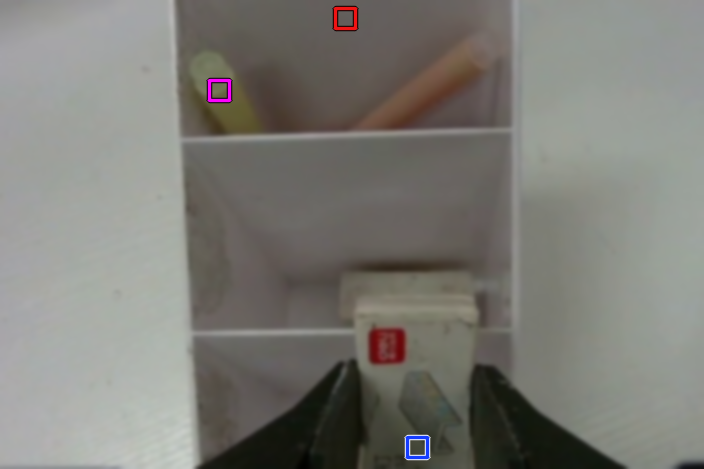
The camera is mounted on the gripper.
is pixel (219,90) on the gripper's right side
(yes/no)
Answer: no
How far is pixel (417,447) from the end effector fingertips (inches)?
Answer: approximately 0.7 inches
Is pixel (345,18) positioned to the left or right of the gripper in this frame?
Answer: left
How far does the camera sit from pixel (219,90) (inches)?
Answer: approximately 6.5 inches
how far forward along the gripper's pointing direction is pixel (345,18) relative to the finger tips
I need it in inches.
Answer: approximately 3.9 inches
